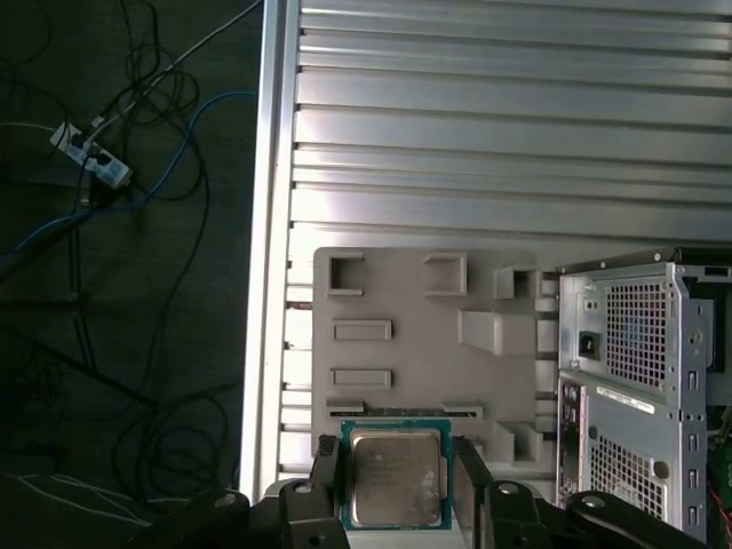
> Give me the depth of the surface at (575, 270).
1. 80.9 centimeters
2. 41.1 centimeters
2. 41.1 centimeters
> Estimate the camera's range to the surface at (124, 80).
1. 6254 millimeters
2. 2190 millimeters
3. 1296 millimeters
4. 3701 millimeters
3. 1296 millimeters
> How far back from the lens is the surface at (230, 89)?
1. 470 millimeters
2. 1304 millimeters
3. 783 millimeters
2. 1304 millimeters
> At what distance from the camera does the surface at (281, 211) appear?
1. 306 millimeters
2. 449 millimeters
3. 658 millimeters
2. 449 millimeters
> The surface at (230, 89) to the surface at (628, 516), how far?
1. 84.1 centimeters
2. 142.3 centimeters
2. 142.3 centimeters
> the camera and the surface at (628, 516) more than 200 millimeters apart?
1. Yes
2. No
2. No
